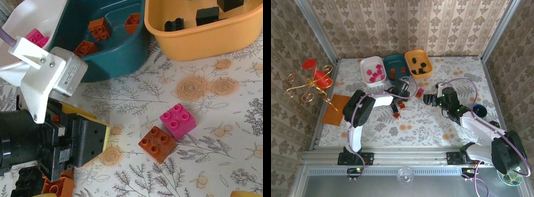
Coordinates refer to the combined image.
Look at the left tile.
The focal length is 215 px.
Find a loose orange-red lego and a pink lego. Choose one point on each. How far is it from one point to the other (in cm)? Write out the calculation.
Loose orange-red lego: pixel (157, 144), depth ≈ 24.8 cm
Pink lego: pixel (178, 121), depth ≈ 25.4 cm
Gap across the image ≈ 3.7 cm
Depth gap = 25.4 - 24.8 = 0.6 cm
Straight-line distance = sqrt(gap across the image^2 + depth gap^2) = sqrt(3.7^2 + 0.6^2) = 3.7 cm
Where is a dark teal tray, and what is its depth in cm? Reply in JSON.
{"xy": [124, 58], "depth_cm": 31.1}
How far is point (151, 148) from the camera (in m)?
0.244
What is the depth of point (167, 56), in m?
0.329
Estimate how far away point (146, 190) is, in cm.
24.5
